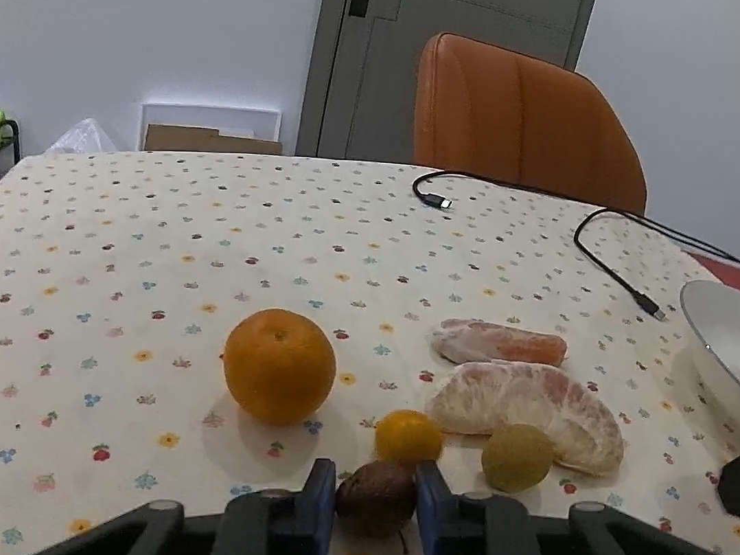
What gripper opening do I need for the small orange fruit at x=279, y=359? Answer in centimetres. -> 4.2 centimetres.
